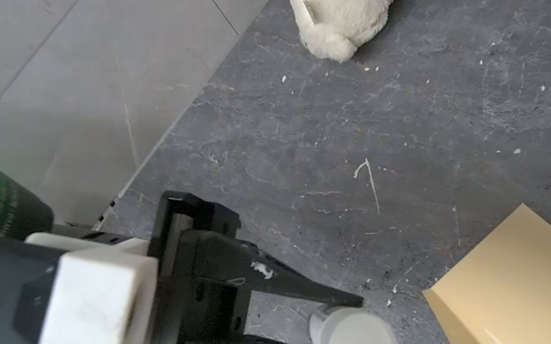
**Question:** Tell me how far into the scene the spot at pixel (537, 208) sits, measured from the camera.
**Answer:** 323 mm.

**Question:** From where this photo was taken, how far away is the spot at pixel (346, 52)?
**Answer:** 486 mm.

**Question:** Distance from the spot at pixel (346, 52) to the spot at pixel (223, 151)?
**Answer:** 216 mm.

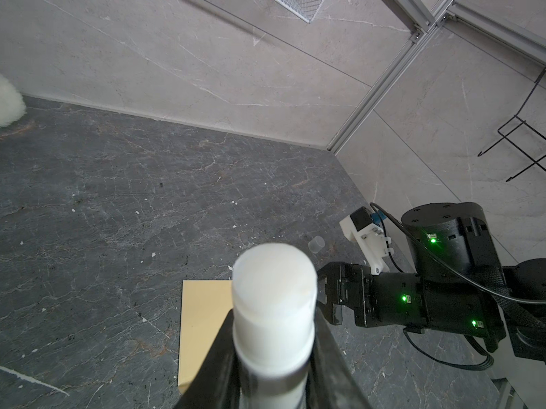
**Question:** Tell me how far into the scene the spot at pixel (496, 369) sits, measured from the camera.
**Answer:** 546 mm.

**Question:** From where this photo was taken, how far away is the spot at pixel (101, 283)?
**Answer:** 275 mm.

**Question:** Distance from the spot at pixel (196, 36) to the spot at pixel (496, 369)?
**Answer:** 944 mm.

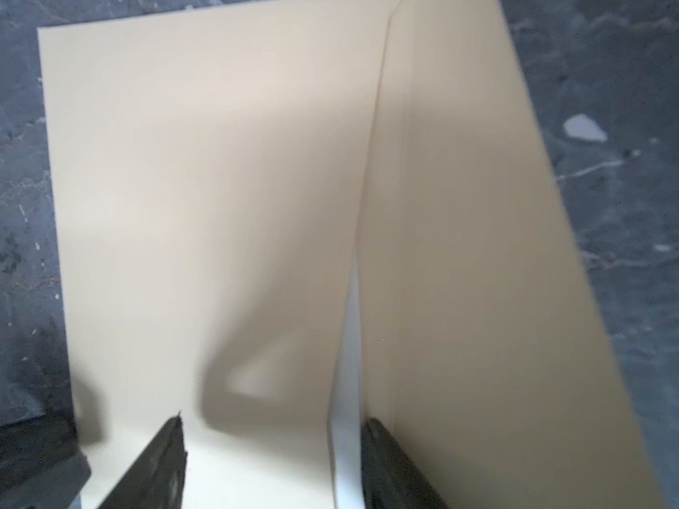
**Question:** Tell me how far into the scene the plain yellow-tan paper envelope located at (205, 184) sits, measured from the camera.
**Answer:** 90 mm.

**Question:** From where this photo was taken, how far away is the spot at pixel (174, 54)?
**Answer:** 85 mm.

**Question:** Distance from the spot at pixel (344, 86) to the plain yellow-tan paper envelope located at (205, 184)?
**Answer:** 47 mm.

